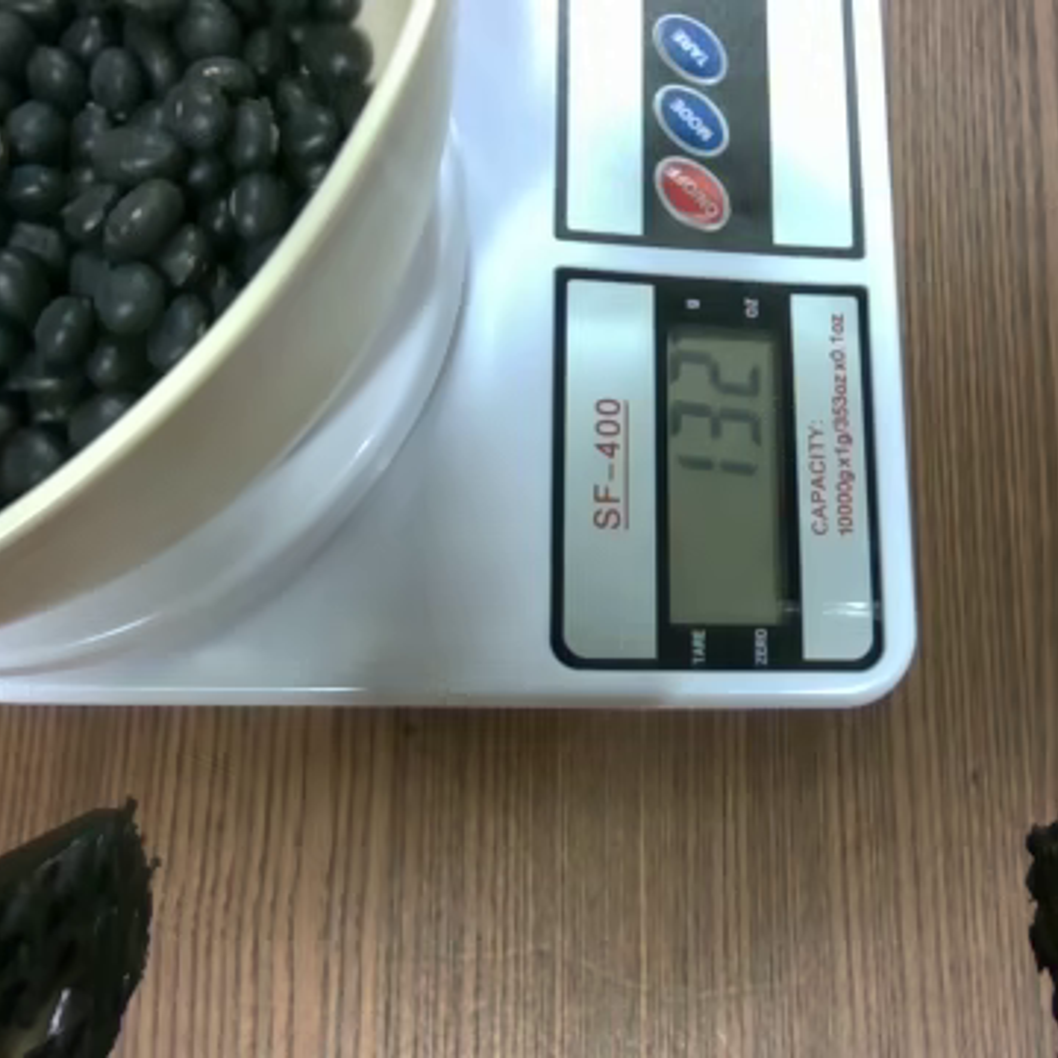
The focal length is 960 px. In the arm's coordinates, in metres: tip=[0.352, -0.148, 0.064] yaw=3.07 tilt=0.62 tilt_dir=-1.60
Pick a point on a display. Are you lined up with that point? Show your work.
Display: pixel (730, 474)
Where the gripper would land if it went straight down: (620, 789)
Error right in the image: about 0.018 m
Error up in the image: about 0.053 m
Image right, in the arm's axes = (cos(yaw), sin(yaw)) = (cos(3.07), sin(3.07)) = (-0.997, 0.072)
Image up, in the arm's axes = (-sin(yaw), cos(yaw)) = (-0.072, -0.997)
Move = error right * image right + error up * image up = 0.018 * (-0.997, 0.072) + 0.053 * (-0.072, -0.997) = (-0.022, -0.052) m
Target = tip + move = (0.352, -0.148) + (-0.022, -0.052) = (0.330, -0.200) m
Distance to move = sqrt((-0.022)^2 + (-0.052)^2) = 0.056 m
Lined up (within 0.02 m)? 0.056 >= 0.02, so no
